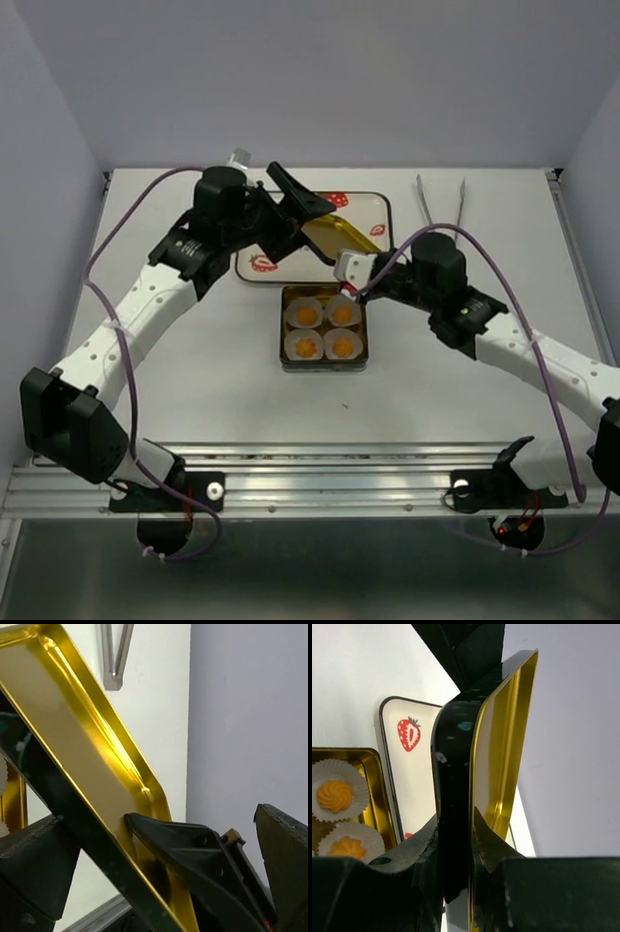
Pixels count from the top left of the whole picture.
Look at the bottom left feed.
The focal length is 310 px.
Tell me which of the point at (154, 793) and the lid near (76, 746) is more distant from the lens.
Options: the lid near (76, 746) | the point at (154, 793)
the point at (154, 793)
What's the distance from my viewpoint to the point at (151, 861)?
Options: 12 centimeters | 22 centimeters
22 centimeters
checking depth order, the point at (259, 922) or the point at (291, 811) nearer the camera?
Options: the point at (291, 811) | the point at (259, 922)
the point at (259, 922)
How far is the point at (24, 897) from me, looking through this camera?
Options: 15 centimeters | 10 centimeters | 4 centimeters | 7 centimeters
10 centimeters
